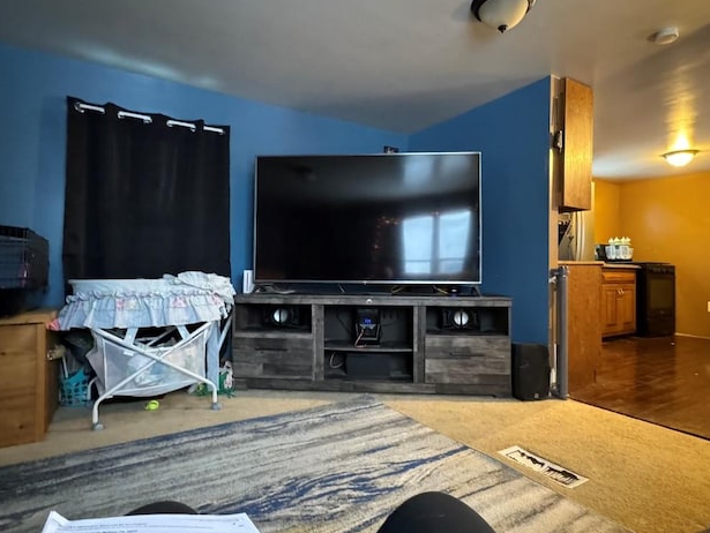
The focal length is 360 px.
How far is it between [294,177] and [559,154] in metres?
1.72

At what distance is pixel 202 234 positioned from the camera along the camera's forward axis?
2457 mm

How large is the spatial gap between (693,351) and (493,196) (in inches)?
111

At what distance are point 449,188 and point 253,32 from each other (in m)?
1.46

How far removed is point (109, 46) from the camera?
6.59 feet

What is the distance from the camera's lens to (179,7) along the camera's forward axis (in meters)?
1.71

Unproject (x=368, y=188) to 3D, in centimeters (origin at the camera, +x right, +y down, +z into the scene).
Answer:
(10, -53, 247)

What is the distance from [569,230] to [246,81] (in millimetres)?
2541

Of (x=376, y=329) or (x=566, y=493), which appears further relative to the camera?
(x=376, y=329)

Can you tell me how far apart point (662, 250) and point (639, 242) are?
282 millimetres

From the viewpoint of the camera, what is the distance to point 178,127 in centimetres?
237

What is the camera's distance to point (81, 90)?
2170 millimetres

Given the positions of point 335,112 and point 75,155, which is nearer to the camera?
point 75,155

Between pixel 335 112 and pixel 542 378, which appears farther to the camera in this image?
pixel 335 112

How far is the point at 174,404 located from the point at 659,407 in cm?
275

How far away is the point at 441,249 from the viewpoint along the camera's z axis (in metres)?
2.42

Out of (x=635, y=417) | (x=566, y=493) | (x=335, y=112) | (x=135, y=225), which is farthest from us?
(x=335, y=112)

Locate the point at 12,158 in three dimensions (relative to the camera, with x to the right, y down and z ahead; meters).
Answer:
(-1.91, -0.60, 2.02)

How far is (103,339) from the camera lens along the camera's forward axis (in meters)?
1.76

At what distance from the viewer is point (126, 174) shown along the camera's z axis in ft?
7.32

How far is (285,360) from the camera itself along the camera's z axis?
7.53 ft

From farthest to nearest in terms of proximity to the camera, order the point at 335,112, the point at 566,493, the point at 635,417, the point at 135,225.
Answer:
the point at 335,112 → the point at 135,225 → the point at 635,417 → the point at 566,493

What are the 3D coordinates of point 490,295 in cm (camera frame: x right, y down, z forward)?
(88, 19, 235)
